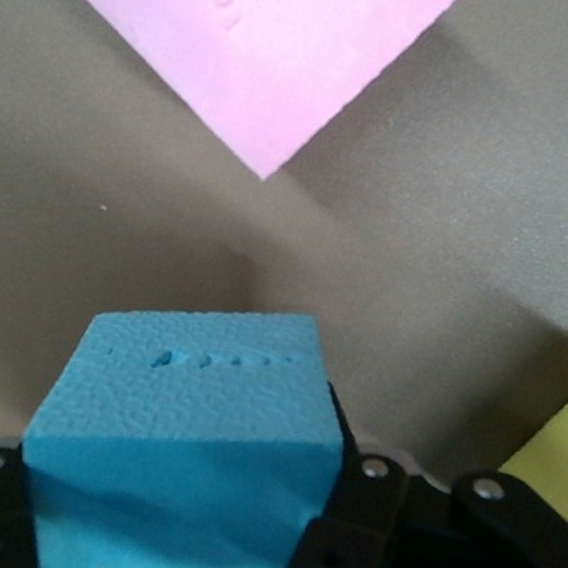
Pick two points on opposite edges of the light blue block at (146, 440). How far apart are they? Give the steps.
Actual span ≈ 5.8 cm
Opposite edges: (24, 440), (340, 440)
Span in pixels = 340 - 24 = 316 px
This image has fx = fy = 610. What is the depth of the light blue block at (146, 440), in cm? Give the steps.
Depth = focal length * actual span / span in pixels = 610 * 5.8 / 316 = 11.2 cm
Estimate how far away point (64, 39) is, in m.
0.173
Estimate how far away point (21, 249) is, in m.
0.186
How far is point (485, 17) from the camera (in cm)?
16.8
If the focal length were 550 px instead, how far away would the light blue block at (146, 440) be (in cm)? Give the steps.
Depth = focal length * actual span / span in pixels = 550 * 5.8 / 316 = 10.1 cm
